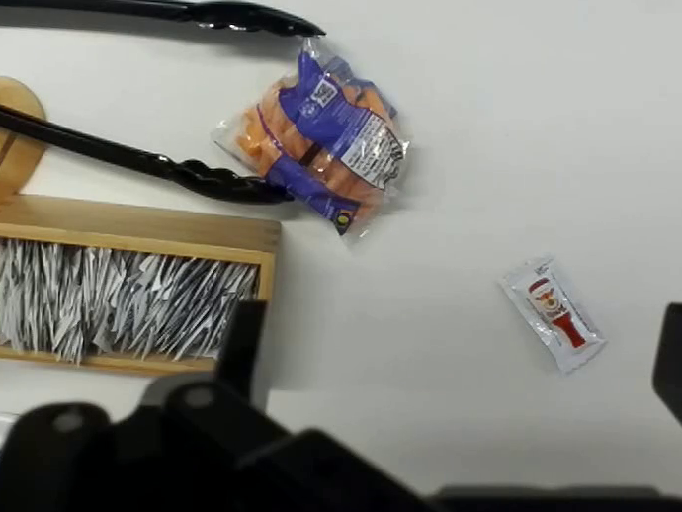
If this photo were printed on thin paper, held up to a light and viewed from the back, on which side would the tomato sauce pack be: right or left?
left
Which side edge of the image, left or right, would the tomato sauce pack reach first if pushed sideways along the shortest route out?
right
